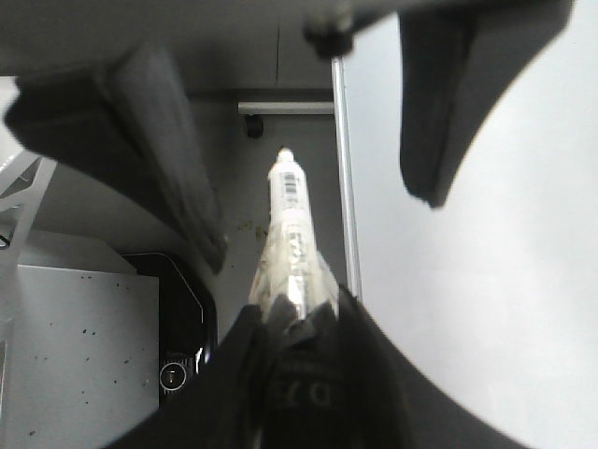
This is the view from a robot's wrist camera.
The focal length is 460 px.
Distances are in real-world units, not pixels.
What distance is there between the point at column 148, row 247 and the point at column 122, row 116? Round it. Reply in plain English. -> They're about 105 centimetres apart.
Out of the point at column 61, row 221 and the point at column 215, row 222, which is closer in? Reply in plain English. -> The point at column 215, row 222 is closer to the camera.
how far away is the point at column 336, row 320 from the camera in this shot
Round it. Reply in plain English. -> Somewhere near 10 centimetres.
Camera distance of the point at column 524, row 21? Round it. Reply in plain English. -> I'd say 10 centimetres.
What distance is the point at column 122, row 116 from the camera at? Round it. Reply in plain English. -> Roughly 10 centimetres from the viewpoint.
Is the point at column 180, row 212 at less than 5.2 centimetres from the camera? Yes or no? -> no
